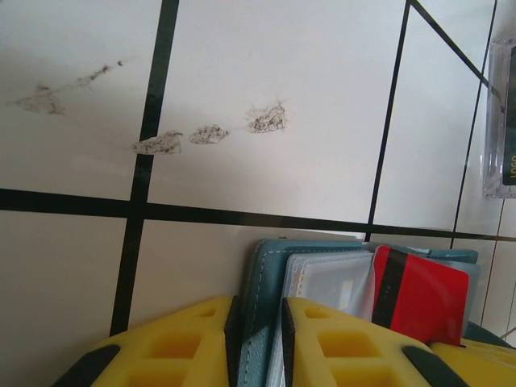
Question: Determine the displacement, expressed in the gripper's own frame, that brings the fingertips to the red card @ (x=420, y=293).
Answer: Right: 68 millimetres / down: 24 millimetres / forward: 33 millimetres

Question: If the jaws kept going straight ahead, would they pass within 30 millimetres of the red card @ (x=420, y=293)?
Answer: No

